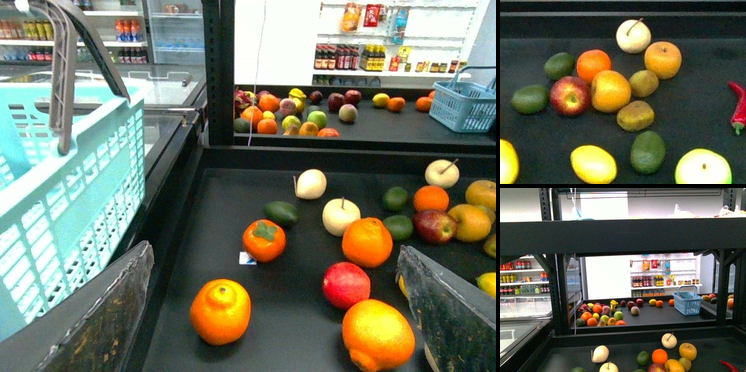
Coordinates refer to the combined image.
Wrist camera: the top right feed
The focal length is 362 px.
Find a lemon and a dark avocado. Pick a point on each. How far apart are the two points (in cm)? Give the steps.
Lemon: pixel (594, 166), depth ≈ 56.3 cm
Dark avocado: pixel (648, 151), depth ≈ 58.6 cm
Offset across the image ≈ 8.9 cm
Depth offset = 58.6 − 56.3 = 2.3 cm
Distance = √(offset across the image² + depth offset²) = √(8.9² + 2.3²) = 9.2 cm
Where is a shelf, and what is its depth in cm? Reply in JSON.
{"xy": [706, 60], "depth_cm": 88.7}
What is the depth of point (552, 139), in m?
0.668
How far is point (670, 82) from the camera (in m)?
0.815
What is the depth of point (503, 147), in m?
0.572
